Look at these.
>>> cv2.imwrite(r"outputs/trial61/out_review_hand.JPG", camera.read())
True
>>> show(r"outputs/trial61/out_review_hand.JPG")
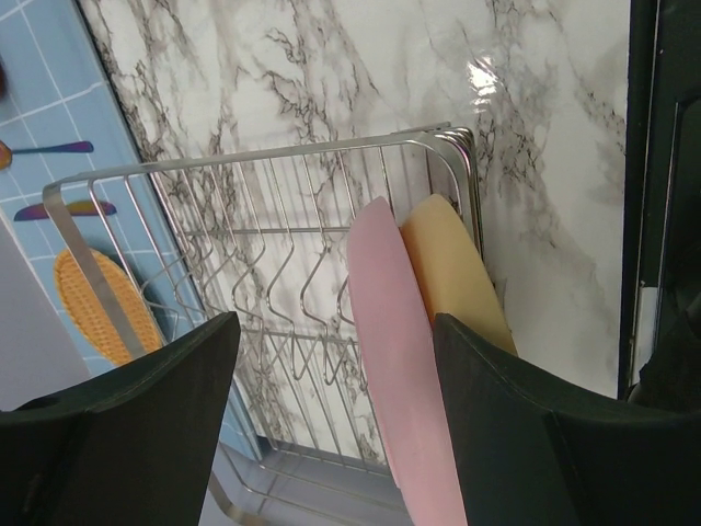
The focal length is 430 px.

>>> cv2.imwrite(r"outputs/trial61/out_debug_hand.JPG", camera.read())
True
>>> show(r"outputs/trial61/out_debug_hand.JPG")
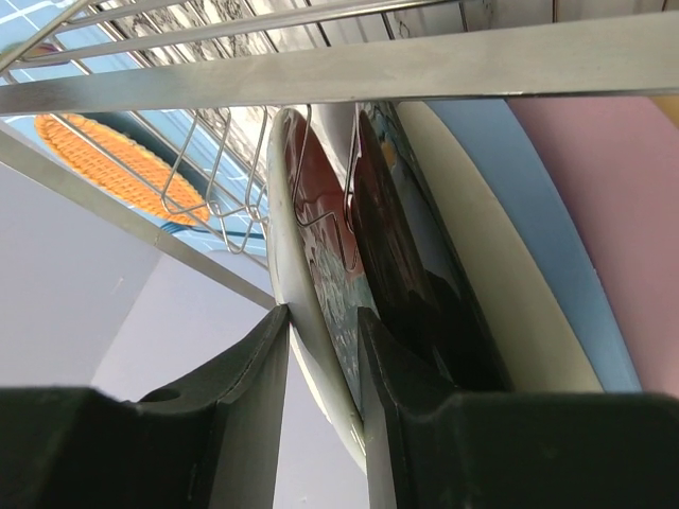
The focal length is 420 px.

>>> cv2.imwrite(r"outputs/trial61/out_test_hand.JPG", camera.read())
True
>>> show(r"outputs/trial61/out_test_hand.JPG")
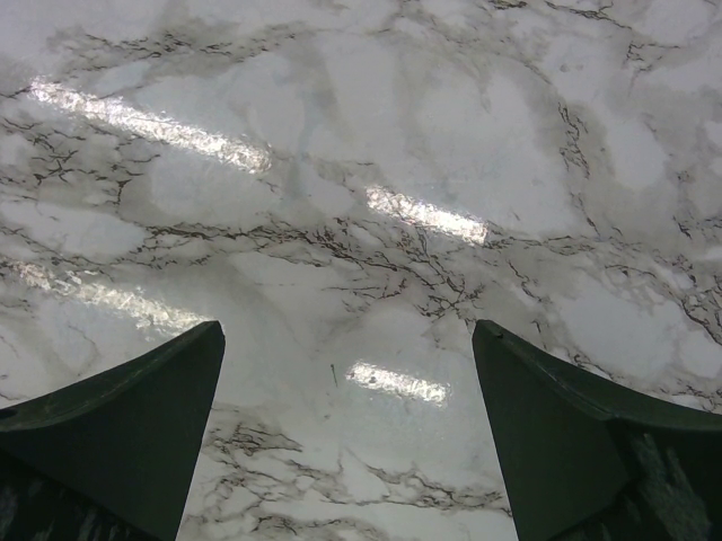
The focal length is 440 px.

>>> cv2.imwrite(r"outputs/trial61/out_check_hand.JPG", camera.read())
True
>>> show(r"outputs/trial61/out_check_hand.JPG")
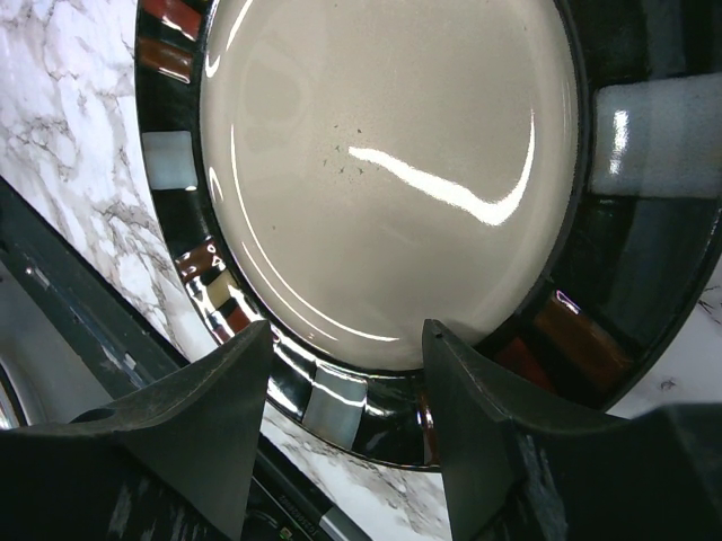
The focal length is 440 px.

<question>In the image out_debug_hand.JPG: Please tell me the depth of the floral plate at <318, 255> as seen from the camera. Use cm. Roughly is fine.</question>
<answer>roughly 15 centimetres</answer>
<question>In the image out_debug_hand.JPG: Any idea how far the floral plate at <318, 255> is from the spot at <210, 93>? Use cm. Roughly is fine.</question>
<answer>roughly 7 centimetres</answer>
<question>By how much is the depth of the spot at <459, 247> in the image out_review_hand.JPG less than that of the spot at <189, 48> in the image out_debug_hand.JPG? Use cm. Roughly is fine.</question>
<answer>9 centimetres</answer>
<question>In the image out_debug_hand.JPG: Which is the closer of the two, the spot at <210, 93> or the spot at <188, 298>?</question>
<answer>the spot at <210, 93></answer>
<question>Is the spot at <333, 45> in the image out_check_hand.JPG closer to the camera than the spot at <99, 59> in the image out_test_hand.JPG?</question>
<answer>yep</answer>
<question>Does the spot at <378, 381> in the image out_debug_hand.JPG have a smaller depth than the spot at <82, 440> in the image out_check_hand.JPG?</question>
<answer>nope</answer>
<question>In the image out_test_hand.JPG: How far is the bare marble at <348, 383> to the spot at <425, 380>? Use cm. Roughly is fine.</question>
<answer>roughly 4 centimetres</answer>
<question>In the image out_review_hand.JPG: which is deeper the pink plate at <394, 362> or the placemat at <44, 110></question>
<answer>the placemat</answer>
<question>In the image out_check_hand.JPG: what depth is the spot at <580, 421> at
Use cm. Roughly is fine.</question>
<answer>roughly 7 centimetres</answer>
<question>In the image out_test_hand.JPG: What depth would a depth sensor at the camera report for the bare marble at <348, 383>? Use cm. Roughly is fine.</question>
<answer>roughly 25 centimetres</answer>
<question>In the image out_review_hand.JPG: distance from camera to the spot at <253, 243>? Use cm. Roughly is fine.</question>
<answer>roughly 40 centimetres</answer>
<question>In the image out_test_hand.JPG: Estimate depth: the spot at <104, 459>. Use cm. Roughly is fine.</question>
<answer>roughly 8 centimetres</answer>
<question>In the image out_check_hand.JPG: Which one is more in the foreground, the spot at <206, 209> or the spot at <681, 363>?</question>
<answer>the spot at <681, 363></answer>
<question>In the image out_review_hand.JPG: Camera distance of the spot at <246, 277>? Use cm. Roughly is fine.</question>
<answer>roughly 42 centimetres</answer>
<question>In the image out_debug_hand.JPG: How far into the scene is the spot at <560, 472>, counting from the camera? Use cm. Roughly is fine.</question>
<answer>roughly 3 centimetres</answer>
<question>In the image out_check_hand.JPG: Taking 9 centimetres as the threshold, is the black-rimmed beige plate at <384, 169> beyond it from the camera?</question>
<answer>yep</answer>
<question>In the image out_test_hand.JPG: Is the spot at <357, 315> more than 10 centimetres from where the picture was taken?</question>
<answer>yep</answer>
